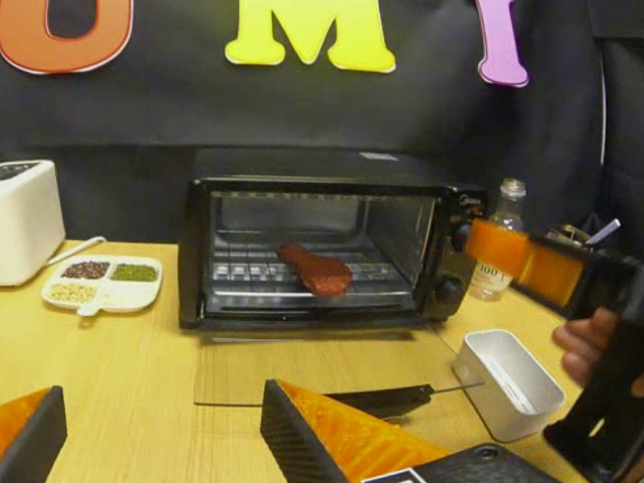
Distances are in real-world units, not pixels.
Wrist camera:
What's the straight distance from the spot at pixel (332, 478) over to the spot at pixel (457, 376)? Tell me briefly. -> Approximately 361mm.
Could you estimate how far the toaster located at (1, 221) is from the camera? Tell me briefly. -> Maybe 385mm.
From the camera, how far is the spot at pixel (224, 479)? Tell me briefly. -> 254mm or so.
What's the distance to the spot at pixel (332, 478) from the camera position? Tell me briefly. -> Roughly 90mm.
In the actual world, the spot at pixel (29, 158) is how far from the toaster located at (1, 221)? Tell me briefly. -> Looks like 273mm.
